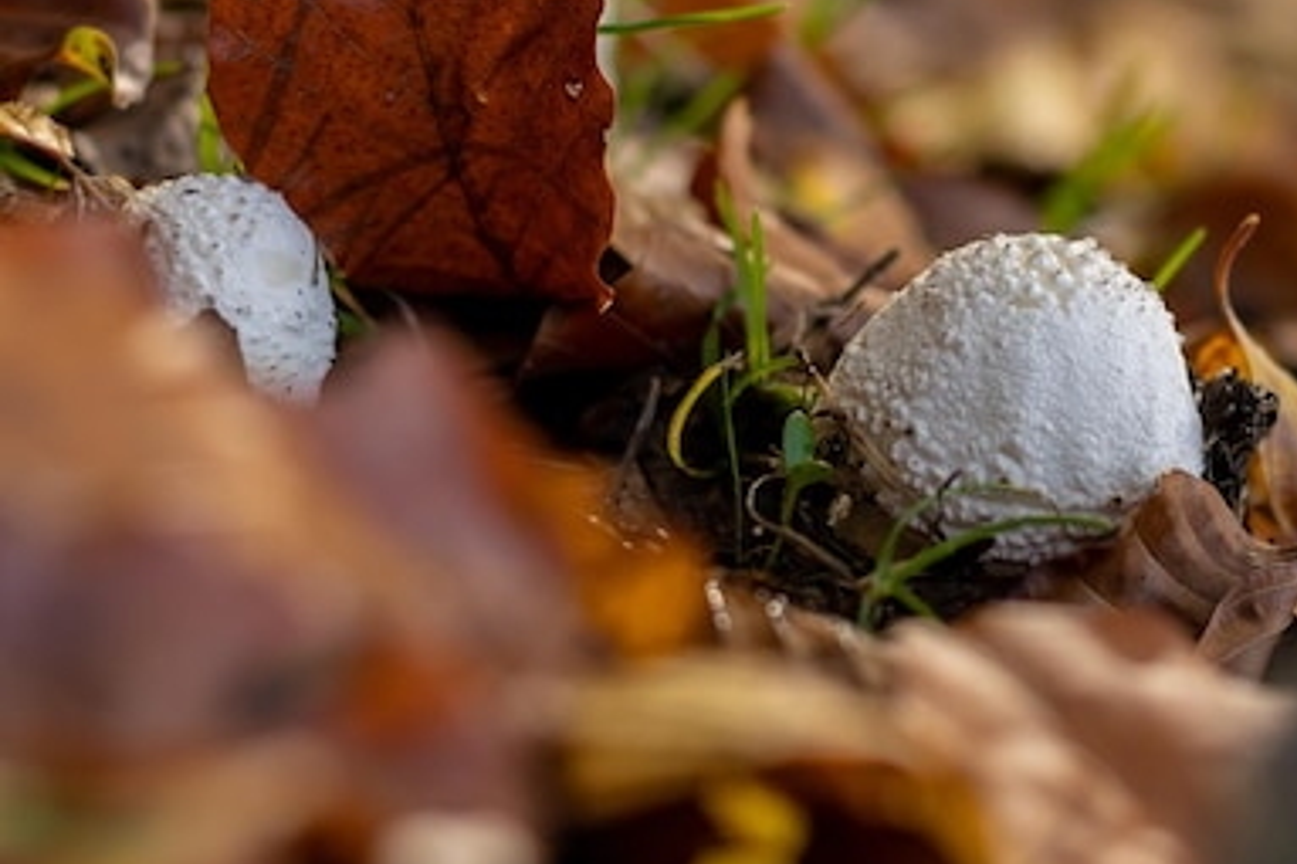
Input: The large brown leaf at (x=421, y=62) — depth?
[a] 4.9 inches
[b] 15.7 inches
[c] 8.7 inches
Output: b
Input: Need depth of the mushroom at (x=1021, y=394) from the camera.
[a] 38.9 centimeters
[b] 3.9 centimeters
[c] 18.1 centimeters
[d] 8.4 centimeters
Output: a
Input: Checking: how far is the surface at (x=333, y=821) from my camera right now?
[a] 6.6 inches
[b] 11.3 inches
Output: b
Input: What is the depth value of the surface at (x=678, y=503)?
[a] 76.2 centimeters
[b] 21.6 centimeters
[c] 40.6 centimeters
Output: c
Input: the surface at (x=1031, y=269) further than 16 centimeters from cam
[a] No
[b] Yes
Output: b
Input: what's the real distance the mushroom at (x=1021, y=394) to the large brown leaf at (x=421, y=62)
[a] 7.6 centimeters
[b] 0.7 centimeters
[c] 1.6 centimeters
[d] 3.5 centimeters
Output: a
